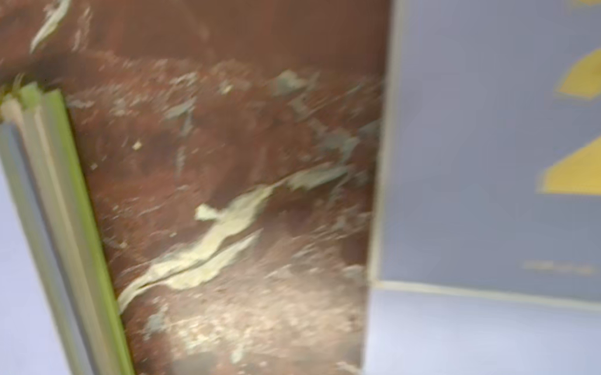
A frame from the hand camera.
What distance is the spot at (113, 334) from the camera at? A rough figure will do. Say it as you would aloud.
Six inches
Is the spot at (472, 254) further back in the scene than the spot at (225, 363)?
No
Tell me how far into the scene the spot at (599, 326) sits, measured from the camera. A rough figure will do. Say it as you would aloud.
Six inches
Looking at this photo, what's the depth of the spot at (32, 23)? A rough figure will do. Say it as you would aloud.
Six inches
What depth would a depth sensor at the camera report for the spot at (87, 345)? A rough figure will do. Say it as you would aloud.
Five inches
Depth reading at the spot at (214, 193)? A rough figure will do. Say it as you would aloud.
Six inches
